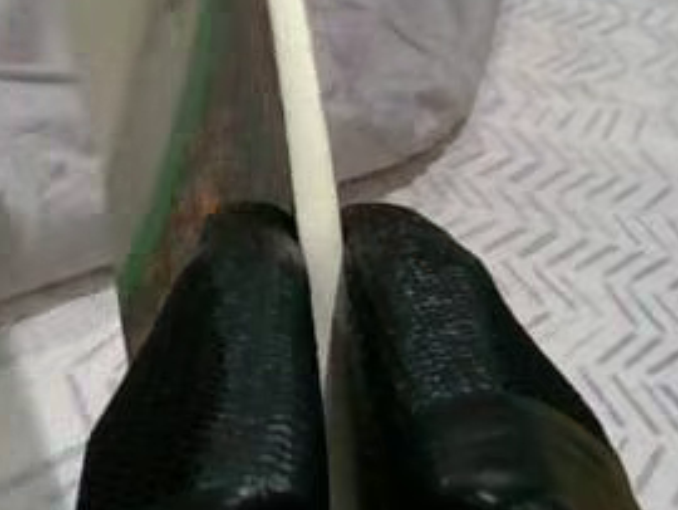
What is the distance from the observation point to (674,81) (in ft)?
2.410

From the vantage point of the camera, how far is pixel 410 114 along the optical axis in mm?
599

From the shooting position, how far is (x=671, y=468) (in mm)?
471

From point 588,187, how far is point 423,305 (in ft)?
1.871

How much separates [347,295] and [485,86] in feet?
2.071

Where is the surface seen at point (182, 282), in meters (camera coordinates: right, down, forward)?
(-0.012, 0.002, 0.079)

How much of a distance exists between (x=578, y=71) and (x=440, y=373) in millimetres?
688

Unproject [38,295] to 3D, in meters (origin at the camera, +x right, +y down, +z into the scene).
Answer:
(-0.143, 0.019, 0.474)

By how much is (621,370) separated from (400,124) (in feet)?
0.600

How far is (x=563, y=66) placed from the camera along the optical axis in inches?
28.68

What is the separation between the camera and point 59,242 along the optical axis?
0.462m

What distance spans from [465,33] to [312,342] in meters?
0.664

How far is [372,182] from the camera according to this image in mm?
593

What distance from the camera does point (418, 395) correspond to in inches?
2.77

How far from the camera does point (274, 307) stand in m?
0.074

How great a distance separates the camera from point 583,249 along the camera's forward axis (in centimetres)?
58.0

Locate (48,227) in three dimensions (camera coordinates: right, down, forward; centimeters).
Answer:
(-13.3, -1.2, 45.7)
